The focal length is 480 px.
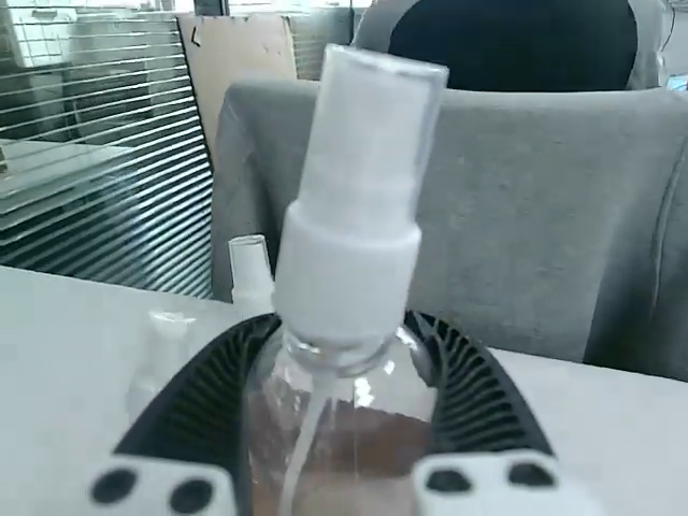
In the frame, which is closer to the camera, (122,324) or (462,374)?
(462,374)

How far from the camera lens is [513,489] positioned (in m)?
0.072

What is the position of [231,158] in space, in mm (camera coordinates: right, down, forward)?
(-125, -103, 501)

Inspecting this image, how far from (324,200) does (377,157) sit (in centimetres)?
1.3

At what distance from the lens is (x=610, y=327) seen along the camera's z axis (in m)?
0.448

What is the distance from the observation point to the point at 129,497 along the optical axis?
0.070m

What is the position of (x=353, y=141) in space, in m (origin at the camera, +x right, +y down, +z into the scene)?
(0.000, -0.020, 0.084)

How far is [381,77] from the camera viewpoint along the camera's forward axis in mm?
80

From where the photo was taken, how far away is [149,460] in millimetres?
77

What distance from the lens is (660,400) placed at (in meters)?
0.373

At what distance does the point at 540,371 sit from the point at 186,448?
380mm

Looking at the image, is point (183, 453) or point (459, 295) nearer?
point (183, 453)

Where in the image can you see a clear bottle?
(341, 419)

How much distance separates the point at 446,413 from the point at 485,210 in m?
0.340

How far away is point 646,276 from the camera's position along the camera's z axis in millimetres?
416

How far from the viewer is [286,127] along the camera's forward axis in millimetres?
460

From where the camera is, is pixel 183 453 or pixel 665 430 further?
pixel 665 430
